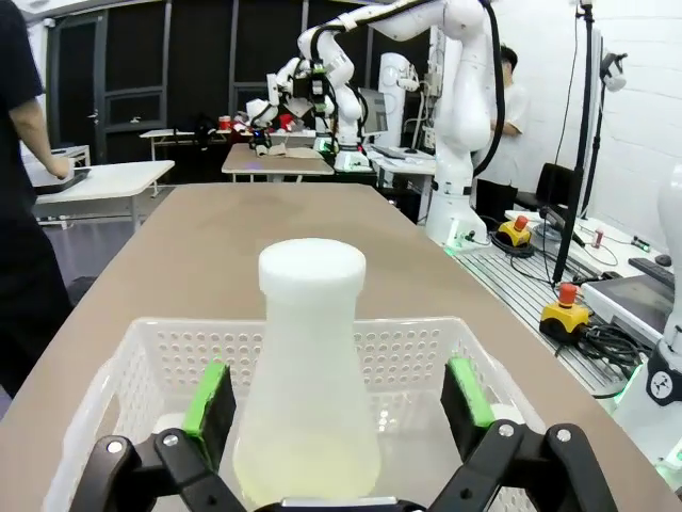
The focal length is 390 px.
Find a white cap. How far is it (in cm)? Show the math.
Pixel: (306, 269)
Opposite edges: (259, 273), (365, 266)
Apparent span = sqrt((365 - 259)**2 + (273 - 266)**2) = 106 px
Actual span ~ 4.8 cm
Distance from the camera = focal length * actual span / apparent span = 390 * 4.8 / 106 = 17.7 cm
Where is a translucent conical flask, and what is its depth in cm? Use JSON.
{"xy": [306, 443], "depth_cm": 18.6}
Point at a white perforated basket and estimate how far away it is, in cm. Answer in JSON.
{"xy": [139, 395], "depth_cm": 26.2}
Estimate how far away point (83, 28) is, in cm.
336.6
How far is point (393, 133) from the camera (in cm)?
373.6
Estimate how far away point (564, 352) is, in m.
0.641
